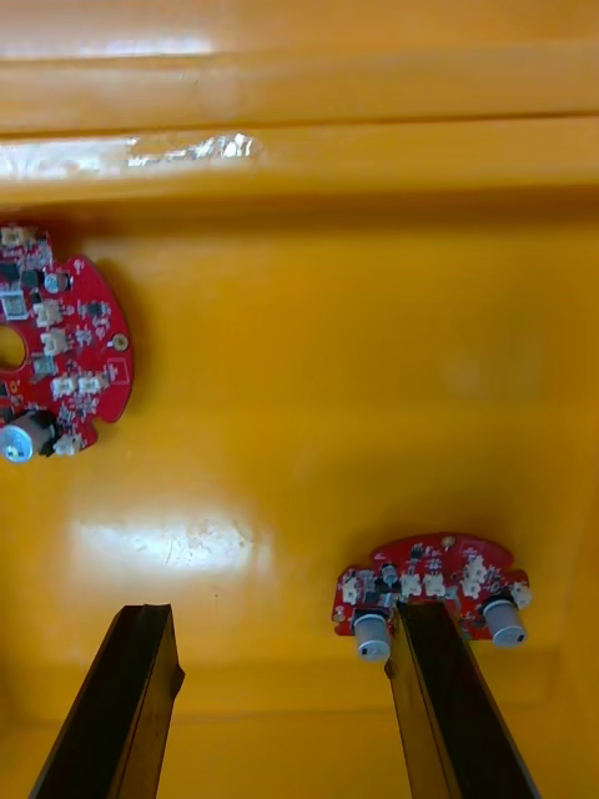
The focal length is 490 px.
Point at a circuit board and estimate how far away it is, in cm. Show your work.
Position in the image: (77, 351)
Opposite edges: (66, 261), (66, 453)
Apparent span = 453 − 261 = 192 px
Actual span ≈ 7.5 cm
Distance from the camera = focal length × actual span / apparent span = 490 × 7.5 / 192 = 19.1 cm
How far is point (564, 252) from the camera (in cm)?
18.8
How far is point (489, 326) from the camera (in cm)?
19.8
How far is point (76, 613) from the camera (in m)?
0.25
